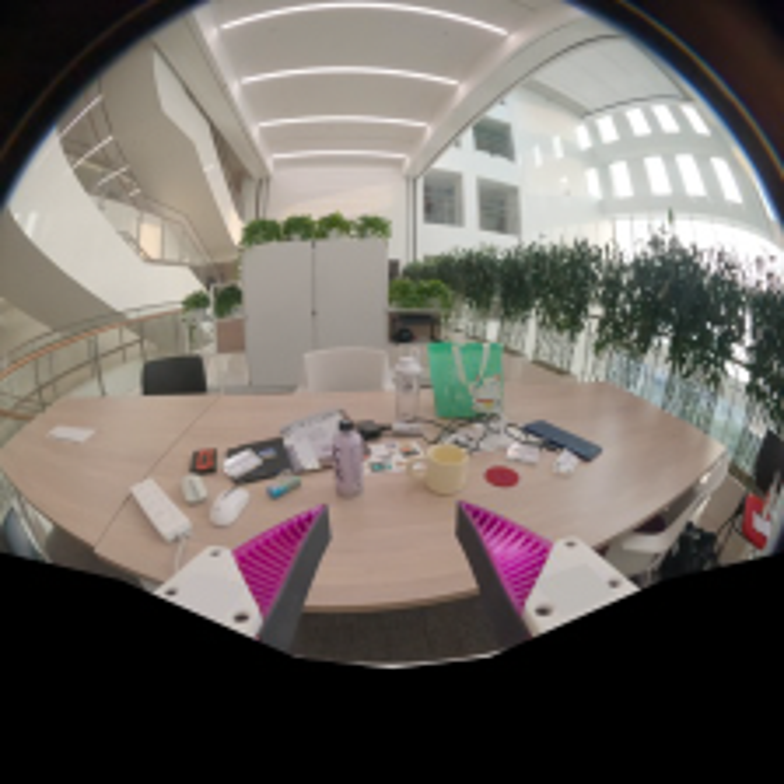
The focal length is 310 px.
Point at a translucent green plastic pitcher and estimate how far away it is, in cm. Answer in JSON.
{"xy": [467, 376], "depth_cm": 102.1}
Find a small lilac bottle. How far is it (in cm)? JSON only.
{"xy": [348, 460], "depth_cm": 60.5}
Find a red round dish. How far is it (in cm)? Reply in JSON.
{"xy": [502, 474], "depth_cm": 72.3}
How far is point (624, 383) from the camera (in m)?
2.354
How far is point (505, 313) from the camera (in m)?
3.860
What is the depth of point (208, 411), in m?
1.075
